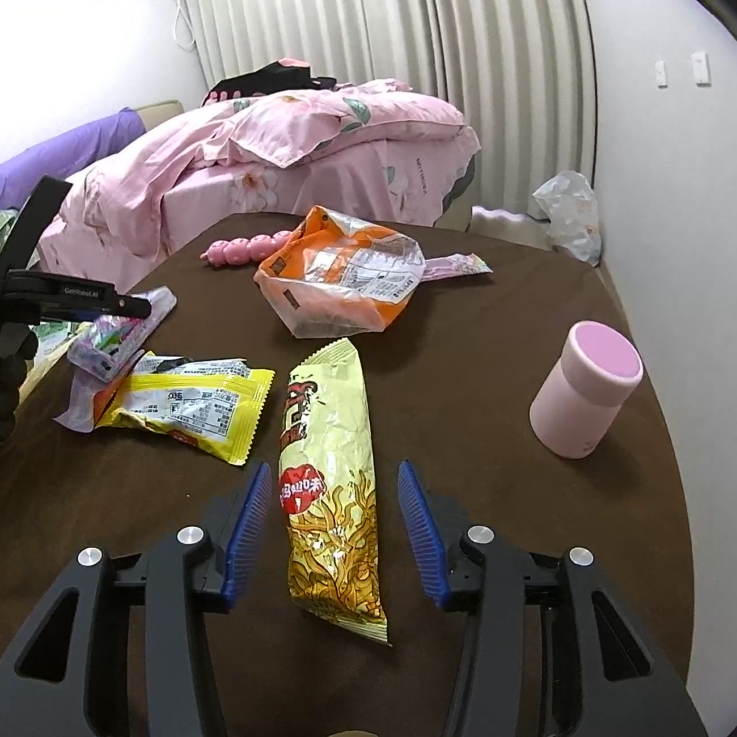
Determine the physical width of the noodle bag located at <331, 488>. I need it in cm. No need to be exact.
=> 4 cm
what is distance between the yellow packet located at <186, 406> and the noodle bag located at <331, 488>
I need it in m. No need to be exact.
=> 0.11 m
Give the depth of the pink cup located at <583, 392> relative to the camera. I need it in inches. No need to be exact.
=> 6 in
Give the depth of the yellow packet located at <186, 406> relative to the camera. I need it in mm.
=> 199 mm
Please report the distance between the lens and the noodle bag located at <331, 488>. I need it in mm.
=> 141 mm
